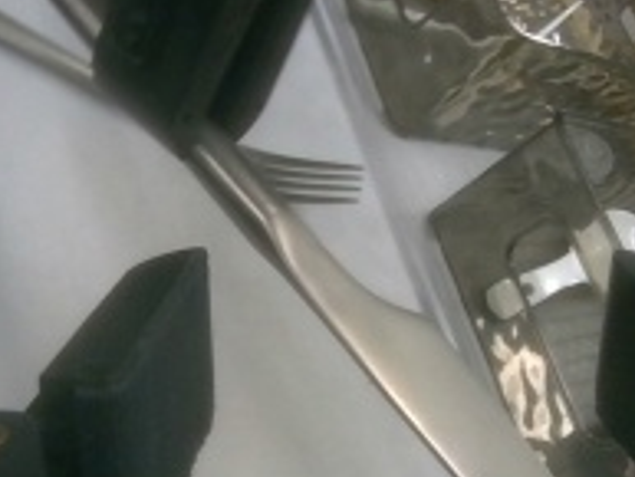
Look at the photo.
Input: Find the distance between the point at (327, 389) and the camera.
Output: 0.242 m.
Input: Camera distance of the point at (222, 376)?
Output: 0.221 m.
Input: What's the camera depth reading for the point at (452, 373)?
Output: 0.129 m.
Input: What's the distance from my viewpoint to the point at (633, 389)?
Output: 0.091 m.
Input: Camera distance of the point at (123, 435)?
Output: 0.067 m.
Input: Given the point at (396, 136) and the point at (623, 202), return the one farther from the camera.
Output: The point at (623, 202).
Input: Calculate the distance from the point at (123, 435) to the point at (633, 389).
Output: 0.064 m.
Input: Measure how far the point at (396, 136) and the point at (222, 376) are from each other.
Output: 0.158 m.
